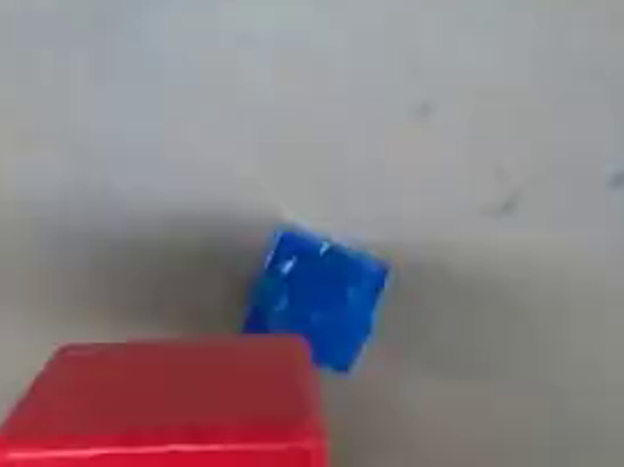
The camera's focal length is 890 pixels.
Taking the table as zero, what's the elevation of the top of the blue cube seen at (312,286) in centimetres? 3.5
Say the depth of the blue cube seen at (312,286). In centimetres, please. 23.4
